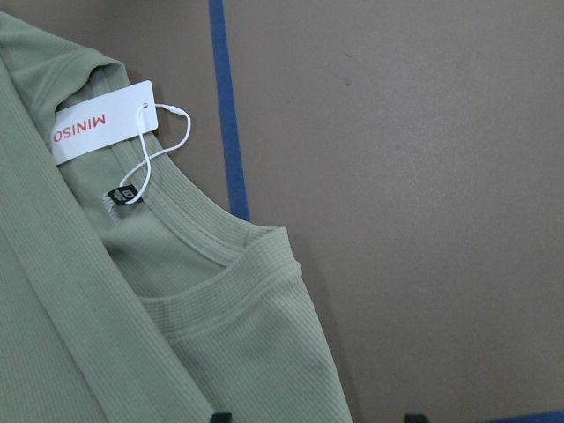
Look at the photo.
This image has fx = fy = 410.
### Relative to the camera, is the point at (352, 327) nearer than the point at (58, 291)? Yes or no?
Yes.

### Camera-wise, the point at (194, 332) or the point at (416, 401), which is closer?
The point at (416, 401) is in front.

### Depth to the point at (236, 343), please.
7.7 inches or so.

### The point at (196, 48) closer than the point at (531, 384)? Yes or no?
No.

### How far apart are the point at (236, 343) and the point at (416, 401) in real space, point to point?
My estimate is 3.3 inches.

